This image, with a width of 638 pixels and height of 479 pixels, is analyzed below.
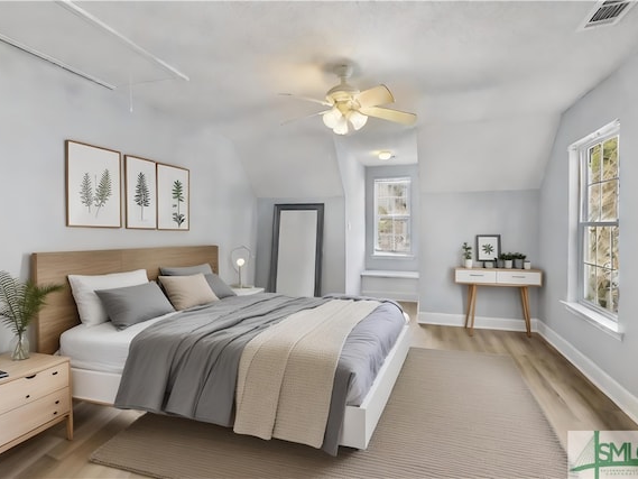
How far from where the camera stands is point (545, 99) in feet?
11.9

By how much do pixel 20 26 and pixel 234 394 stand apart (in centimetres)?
255

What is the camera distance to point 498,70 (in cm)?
298

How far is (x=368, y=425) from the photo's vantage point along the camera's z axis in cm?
216

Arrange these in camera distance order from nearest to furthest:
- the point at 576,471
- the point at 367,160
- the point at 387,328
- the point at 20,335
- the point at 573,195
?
the point at 576,471
the point at 20,335
the point at 387,328
the point at 573,195
the point at 367,160

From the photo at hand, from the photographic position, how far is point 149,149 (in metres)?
3.87

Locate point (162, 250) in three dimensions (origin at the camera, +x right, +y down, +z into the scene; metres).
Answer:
(-1.57, 0.11, 3.93)

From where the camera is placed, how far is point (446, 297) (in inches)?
209

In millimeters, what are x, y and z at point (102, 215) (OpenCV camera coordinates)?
(-1833, -200, 3343)

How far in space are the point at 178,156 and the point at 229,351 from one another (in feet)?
8.78

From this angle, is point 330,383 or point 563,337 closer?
point 330,383

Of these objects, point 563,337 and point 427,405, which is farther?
point 563,337

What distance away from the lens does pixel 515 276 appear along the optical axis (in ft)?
15.7

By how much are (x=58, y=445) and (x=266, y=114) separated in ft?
10.8

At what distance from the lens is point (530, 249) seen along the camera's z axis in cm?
499

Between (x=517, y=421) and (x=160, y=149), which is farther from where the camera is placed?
(x=160, y=149)

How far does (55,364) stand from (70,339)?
39 centimetres

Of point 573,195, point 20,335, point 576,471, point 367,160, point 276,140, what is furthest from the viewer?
point 367,160

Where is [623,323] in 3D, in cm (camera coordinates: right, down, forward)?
(219, 60, 278)

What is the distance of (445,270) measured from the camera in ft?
17.4

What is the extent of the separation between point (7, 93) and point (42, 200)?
0.73 meters

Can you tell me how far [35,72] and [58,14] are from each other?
751 mm

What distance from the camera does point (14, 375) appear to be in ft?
7.08
